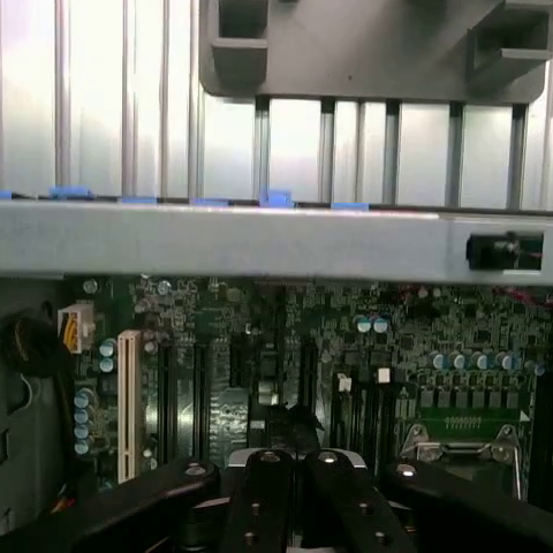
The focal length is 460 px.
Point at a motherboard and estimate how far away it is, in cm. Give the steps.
Pixel: (416, 371)
Edges: (75, 380), (534, 390)
Span in the image = sqrt((534 - 75)^2 + (390 - 380)^2) = 459 px
Real span ≈ 27.4 cm
Distance from the camera = focal length * real span / span in the image = 460 * 27.4 / 459 = 27.5 cm
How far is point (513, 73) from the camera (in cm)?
25.1
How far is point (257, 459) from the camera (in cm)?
11.1
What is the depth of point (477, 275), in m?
0.11
